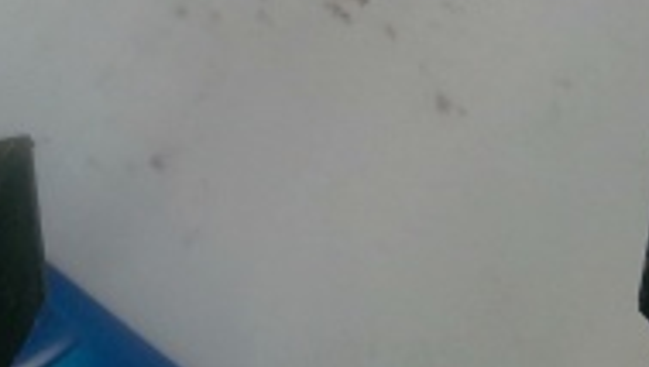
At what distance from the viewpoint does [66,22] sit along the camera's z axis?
0.362 metres

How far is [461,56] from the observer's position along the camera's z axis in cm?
36.9

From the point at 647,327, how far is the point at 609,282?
0.030 meters

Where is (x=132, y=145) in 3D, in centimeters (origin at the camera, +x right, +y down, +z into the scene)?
(-9.7, -1.9, 36.9)

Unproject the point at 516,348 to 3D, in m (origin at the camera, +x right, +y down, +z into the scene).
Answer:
(0.095, 0.081, 0.386)

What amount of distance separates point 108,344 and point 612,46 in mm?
281

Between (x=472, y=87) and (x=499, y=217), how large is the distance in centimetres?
6.6

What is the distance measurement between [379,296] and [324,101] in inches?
3.99

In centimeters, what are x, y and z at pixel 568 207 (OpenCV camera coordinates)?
(11.9, 1.1, 37.9)

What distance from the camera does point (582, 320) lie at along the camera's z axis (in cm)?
38.6

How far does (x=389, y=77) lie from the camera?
369 millimetres

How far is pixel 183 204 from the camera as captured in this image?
372mm

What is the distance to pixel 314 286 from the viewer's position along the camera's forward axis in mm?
379

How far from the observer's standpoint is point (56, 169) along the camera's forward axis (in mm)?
369

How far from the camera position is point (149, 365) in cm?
35.6

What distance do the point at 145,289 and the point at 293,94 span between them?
0.124 meters

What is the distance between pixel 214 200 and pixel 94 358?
95 millimetres

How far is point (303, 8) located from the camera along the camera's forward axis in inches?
14.34
